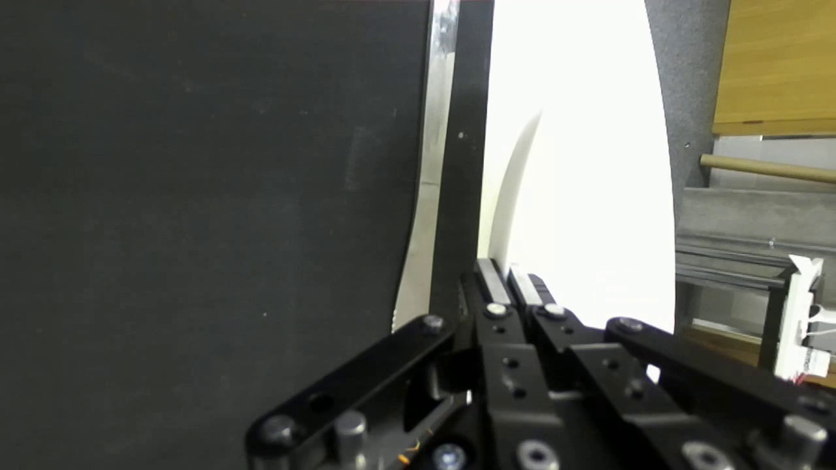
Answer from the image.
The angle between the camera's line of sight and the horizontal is 45°.
